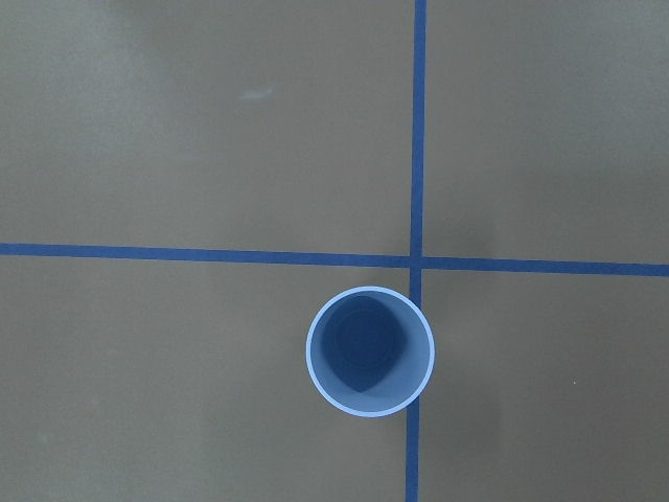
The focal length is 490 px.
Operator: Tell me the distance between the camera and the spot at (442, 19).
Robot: 427 millimeters
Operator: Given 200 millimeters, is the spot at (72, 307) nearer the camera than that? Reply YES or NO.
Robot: NO
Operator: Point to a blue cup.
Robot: (370, 351)
